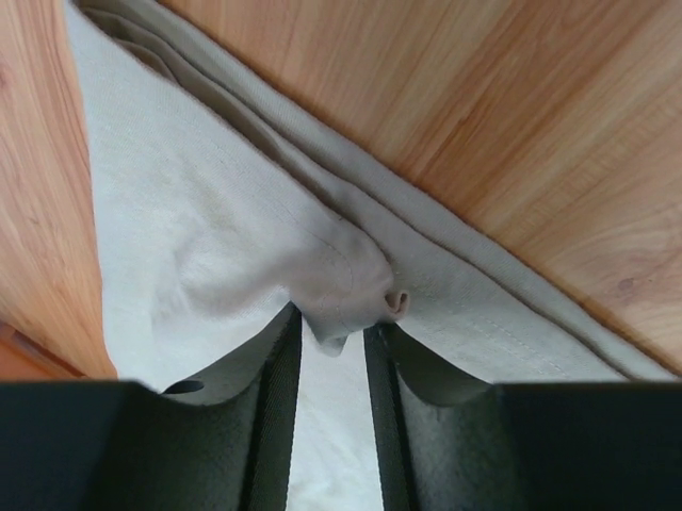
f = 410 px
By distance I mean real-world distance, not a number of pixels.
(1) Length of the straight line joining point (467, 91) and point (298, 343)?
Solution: around 8.9 centimetres
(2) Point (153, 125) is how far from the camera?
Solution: around 12.9 centimetres
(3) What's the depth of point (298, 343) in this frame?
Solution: around 13.4 centimetres
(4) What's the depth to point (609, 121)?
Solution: around 7.5 centimetres
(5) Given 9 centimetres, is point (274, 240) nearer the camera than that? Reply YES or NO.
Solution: NO
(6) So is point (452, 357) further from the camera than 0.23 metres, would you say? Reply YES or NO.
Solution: NO
